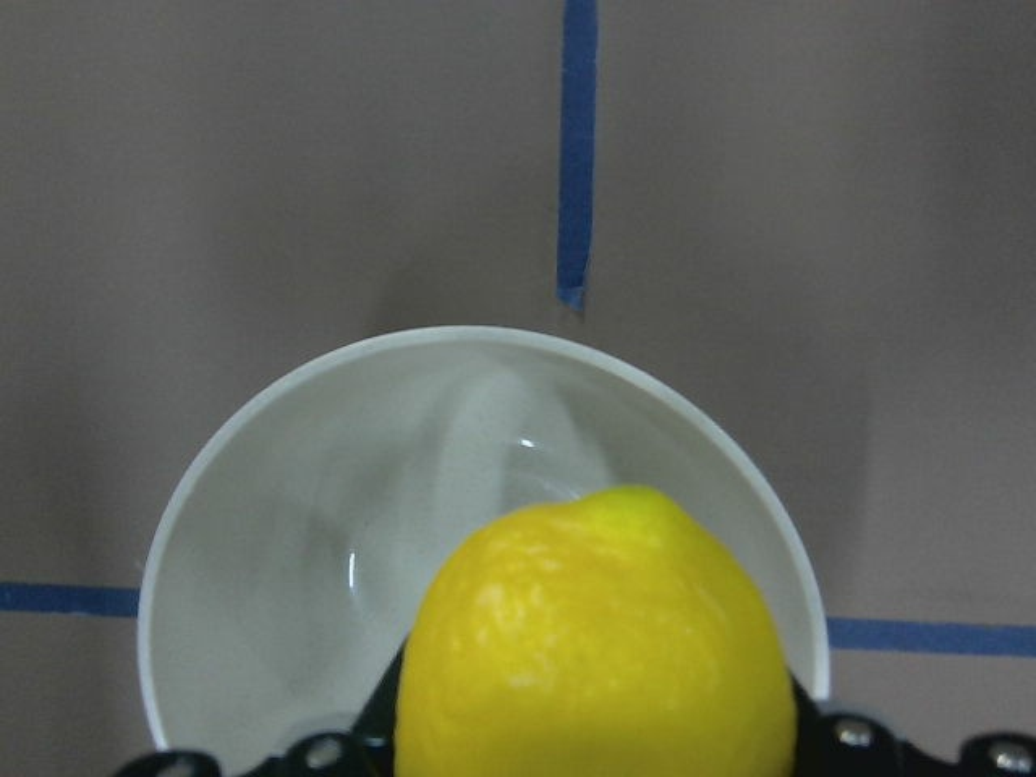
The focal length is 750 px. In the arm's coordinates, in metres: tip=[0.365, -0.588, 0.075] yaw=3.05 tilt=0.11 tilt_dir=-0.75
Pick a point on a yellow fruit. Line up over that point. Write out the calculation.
Yellow fruit: at (599, 646)
Spot straight below the gripper: (581, 565)
Offset right in the image ≈ 0.005 m
Offset up in the image ≈ 0.020 m (measured parallel to the ground, though from here the point appears below the landing spot)
Image right, in the arm's axes = (cos(yaw), sin(yaw)) = (cos(3.05), sin(3.05)) = (-0.996, 0.091)
Image up, in the arm's axes = (-sin(yaw), cos(yaw)) = (-0.091, -0.996)
Move = offset right × image right + offset up × image up = 0.005 × (-0.996, 0.091) + 0.020 × (-0.091, -0.996) = (-0.007, -0.019) m
New position = tip + move = (0.365, -0.588) + (-0.007, -0.019) = (0.358, -0.607) m
Distance to move = √((-0.007)² + (-0.019)²) = 0.02025 m
Lined up to begin with (within 0.02 m)? 0.02025 ≥ 0.02, so no
